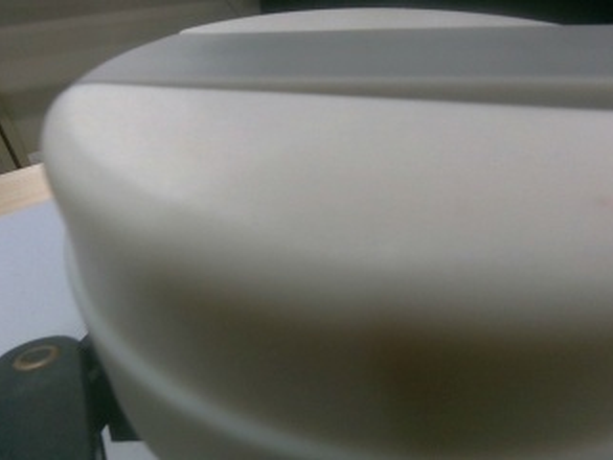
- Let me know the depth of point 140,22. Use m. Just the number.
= 1.258
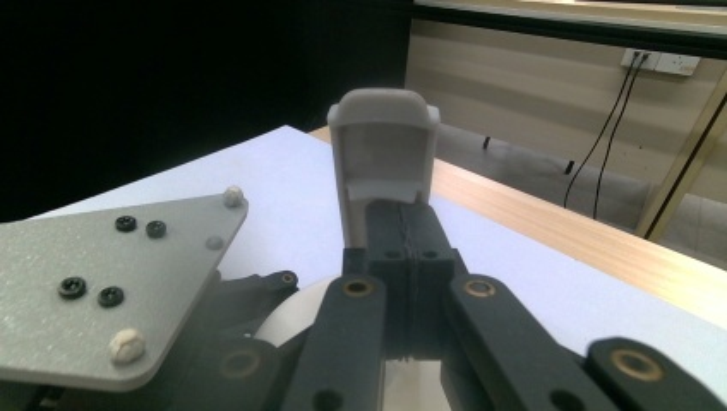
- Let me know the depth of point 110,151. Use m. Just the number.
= 0.633
